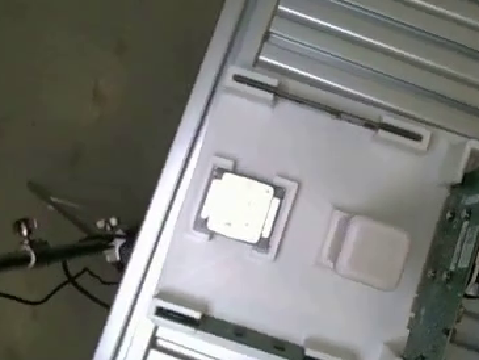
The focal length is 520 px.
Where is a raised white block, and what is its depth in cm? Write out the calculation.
Position in the image: (368, 250)
Opposite edges: (354, 281), (376, 221)
Size in pixels = √((376 − 354)² + (281 − 221)²) = 64 px
Real size ≈ 2.8 cm
Distance from the camera = focal length × real size ÷ size in pixels = 520 × 2.8 ÷ 64 = 22.8 cm
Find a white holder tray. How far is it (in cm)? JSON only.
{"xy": [291, 289], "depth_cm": 36.8}
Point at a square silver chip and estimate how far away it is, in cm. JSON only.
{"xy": [240, 206], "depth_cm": 35.7}
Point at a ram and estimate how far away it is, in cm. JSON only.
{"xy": [311, 104], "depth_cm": 35.2}
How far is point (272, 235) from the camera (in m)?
0.361
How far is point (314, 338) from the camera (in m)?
0.368
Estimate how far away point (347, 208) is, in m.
0.369
